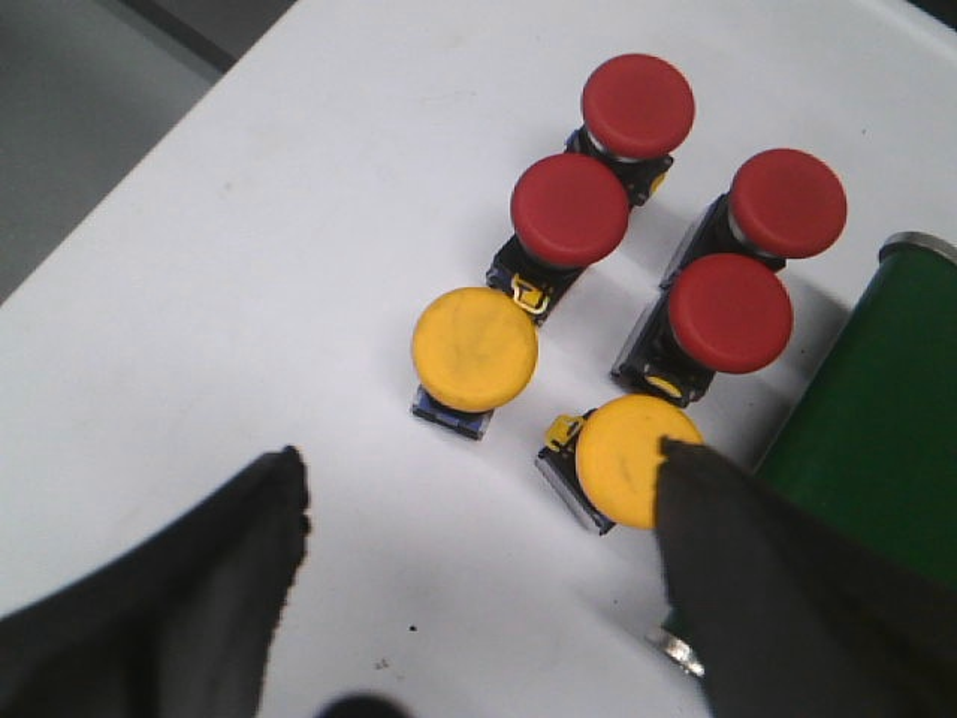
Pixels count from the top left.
**Question:** On a centred gripper, which side is a bumper pad against the red button at (x=636, y=97) least needed, right or left?
**Answer:** left

**Question:** Is the yellow button at (x=473, y=340)'s pixel column index in the image lower than the red button at (x=636, y=97)'s?
**Answer:** yes

